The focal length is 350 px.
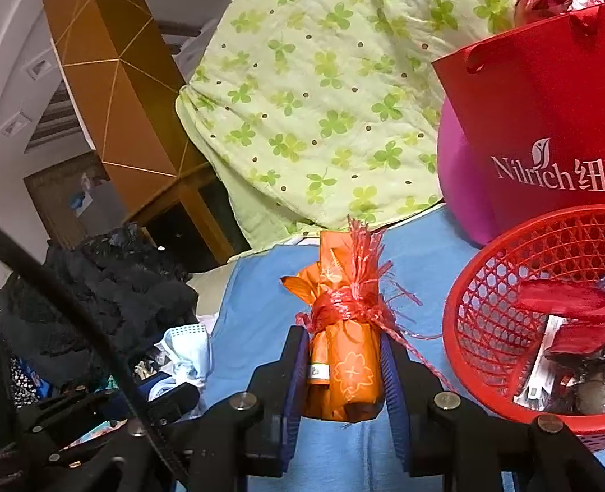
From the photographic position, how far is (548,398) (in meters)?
0.225

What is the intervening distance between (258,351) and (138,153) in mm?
1008

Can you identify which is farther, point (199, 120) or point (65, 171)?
point (65, 171)

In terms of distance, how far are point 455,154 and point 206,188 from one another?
1.040 metres

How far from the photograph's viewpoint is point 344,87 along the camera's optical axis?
42.61 inches

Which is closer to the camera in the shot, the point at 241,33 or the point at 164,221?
the point at 241,33

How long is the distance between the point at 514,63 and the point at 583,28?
8.1 cm

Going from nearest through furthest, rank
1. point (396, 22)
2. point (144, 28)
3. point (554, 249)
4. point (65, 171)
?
1. point (554, 249)
2. point (396, 22)
3. point (144, 28)
4. point (65, 171)

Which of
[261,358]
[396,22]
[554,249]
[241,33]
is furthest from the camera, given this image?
[241,33]

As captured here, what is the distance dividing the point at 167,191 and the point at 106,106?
49.1 centimetres

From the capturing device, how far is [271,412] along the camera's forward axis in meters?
0.077

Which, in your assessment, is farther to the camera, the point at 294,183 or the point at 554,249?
the point at 294,183

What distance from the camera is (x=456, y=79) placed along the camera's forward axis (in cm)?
33.5

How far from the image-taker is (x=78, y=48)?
3.671 ft

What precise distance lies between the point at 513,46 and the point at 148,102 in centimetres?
133.3

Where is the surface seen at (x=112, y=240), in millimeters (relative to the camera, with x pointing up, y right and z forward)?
(18, -772, 1240)

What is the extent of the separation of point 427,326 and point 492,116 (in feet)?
0.981

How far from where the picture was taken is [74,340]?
31.16 inches

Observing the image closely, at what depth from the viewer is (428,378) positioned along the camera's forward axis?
84mm

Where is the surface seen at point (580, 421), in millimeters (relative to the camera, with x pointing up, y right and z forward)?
(-97, 145, 120)

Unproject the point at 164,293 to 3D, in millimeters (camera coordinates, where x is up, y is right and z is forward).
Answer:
(-144, -429, 992)

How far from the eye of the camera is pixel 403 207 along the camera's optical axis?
0.984 m

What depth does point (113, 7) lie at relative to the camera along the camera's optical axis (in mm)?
1094
